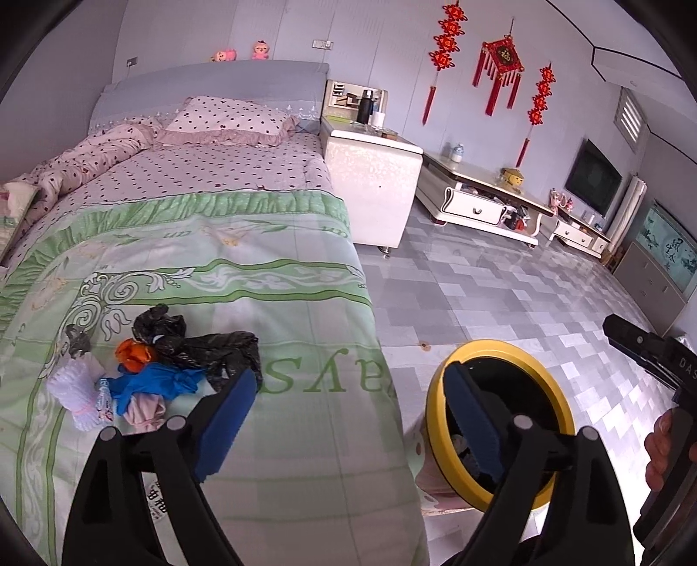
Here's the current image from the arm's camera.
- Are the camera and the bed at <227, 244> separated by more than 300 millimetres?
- Yep.
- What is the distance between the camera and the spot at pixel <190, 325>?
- 336 millimetres.
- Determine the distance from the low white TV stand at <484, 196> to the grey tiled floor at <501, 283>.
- 813 millimetres.
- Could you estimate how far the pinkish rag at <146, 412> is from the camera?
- 202 millimetres.
